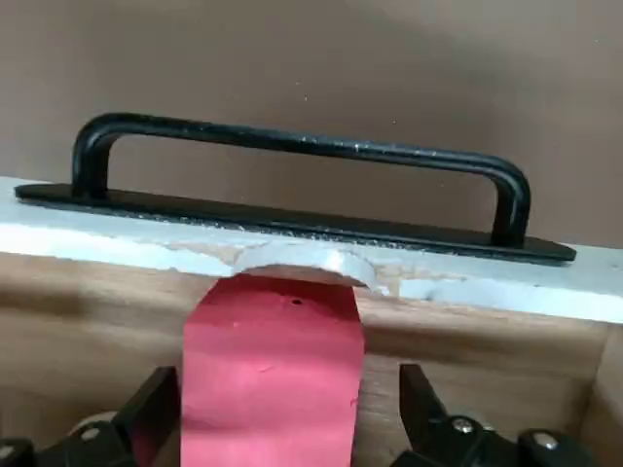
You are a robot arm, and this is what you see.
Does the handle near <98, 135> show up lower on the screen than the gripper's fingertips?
No.
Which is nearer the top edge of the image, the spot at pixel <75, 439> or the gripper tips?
The gripper tips are closer to the top edge than the spot at pixel <75, 439>.
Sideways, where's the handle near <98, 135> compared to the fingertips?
Roughly 6.7 centimeters to the left.
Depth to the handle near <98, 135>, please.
It's roughly 13.3 centimeters from the lens.
